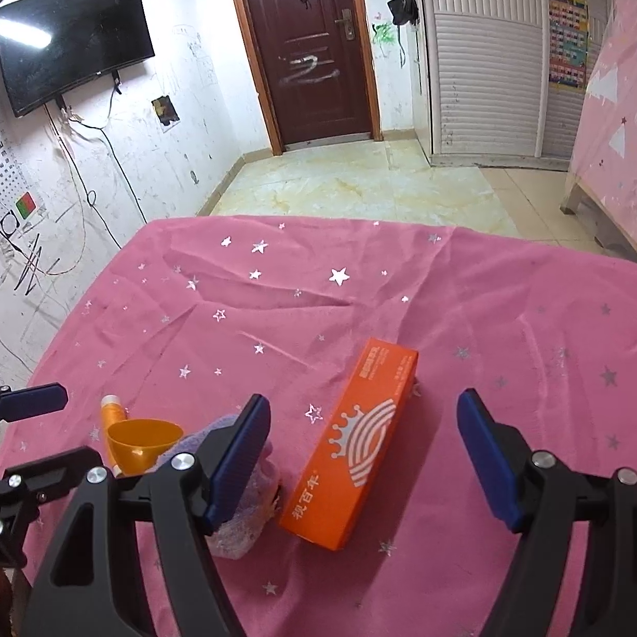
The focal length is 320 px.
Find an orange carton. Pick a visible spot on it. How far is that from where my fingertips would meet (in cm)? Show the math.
Where the fingertips would meet: at (363, 404), depth ≈ 12.9 cm
Orange carton: at (326, 502), depth ≈ 10.2 cm
Forward = object depth - fingertip depth = 10.2 - 12.9 = -2.7 cm
Right of the fingertips ≈ -1.4 cm
Down from the fingertips ≈ 3.1 cm
Distance = √(forward² + right² + down²) = √((-2.7)² + (-1.4)² + 3.1²) = 4.3 cm
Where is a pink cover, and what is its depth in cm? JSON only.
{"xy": [588, 352], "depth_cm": 14.8}
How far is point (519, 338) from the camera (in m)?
0.162
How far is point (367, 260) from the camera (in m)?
0.216
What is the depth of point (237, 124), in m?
2.145
